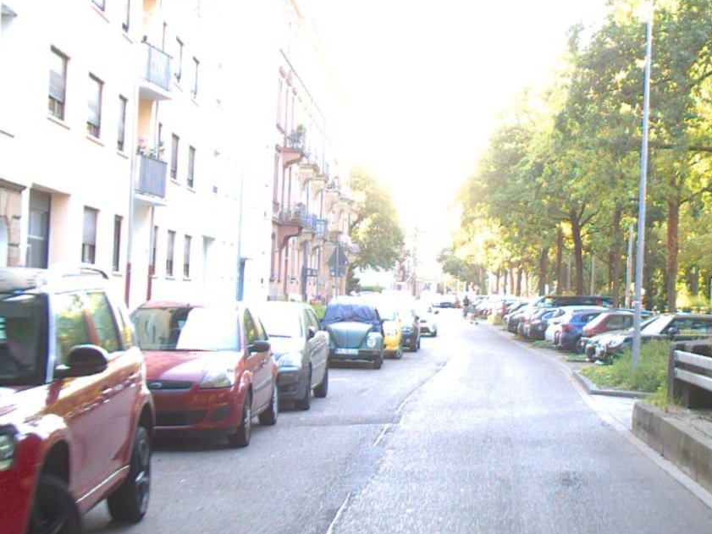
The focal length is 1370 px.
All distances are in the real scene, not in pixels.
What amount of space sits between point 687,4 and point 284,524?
760 inches

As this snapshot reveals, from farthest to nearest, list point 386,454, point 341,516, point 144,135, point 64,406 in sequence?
point 144,135
point 386,454
point 341,516
point 64,406

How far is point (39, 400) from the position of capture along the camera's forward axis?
707cm

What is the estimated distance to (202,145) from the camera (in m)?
46.7

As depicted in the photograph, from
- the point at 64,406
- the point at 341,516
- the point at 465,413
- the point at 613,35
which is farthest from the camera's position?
the point at 613,35

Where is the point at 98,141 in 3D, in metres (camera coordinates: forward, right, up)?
(31.51, -5.78, 2.69)

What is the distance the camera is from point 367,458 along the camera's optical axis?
13555mm

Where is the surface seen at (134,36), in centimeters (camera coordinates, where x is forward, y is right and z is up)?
(3448, -544, 541)

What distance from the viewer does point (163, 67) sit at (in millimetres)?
36372

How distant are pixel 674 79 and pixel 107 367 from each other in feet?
66.5

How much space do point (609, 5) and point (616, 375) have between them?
949 cm

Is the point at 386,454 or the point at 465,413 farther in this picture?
the point at 465,413

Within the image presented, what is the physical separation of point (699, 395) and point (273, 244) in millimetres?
54857

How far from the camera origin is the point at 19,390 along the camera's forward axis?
7176 millimetres

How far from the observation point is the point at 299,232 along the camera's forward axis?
72.5 meters

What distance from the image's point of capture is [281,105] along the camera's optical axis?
228 ft

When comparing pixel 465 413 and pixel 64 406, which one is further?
pixel 465 413

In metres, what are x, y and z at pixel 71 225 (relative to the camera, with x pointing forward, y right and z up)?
(28.75, -5.83, 0.80)

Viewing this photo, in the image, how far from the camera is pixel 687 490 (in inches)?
435

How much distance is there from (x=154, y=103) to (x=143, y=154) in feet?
6.11

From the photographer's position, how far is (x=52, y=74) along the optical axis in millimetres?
27096

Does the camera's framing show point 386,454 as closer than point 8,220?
Yes

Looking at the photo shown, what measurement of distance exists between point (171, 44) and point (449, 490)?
30087mm
